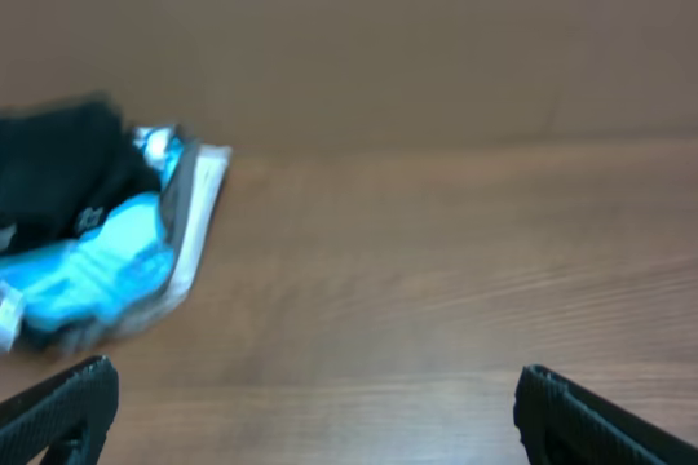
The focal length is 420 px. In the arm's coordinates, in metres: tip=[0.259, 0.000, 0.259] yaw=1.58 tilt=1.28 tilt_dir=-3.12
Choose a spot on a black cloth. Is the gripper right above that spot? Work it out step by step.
Black cloth: at (35, 173)
Spot straight below the gripper: below the image
Offset right in the image ≈ -0.258 m
Offset up in the image ≈ 0.260 m
Image right, in the arm's axes = (cos(yaw), sin(yaw)) = (cos(1.58), sin(1.58)) = (-0.009, 1.000)
Image up, in the arm's axes = (-sin(yaw), cos(yaw)) = (-1.000, -0.009)
Move = offset right · image right + offset up · image up = -0.258 · (-0.009, 1.000) + 0.260 · (-1.000, -0.009) = (-0.258, -0.260) m
New position = tip + move = (0.259, 0.000) + (-0.258, -0.260) = (0.001, -0.260) m
Length of the move = √((-0.258)² + (-0.260)²) = 0.366 m
Lined up (within 0.02 m)? 0.366 ≥ 0.02, so no
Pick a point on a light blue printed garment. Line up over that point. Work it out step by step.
Light blue printed garment: at (80, 278)
Spot straight below the gripper: below the image
Offset right in the image ≈ -0.212 m
Offset up in the image ≈ 0.191 m
Image right, in the arm's axes = (cos(yaw), sin(yaw)) = (cos(1.58), sin(1.58)) = (-0.009, 1.000)
Image up, in the arm's axes = (-sin(yaw), cos(yaw)) = (-1.000, -0.009)
Move = offset right · image right + offset up · image up = -0.212 · (-0.009, 1.000) + 0.191 · (-1.000, -0.009) = (-0.189, -0.214) m
New position = tip + move = (0.259, 0.000) + (-0.189, -0.214) = (0.070, -0.214) m
Length of the move = √((-0.189)² + (-0.214)²) = 0.286 m
Already lined up (within 0.02 m)? 0.286 ≥ 0.02, so no
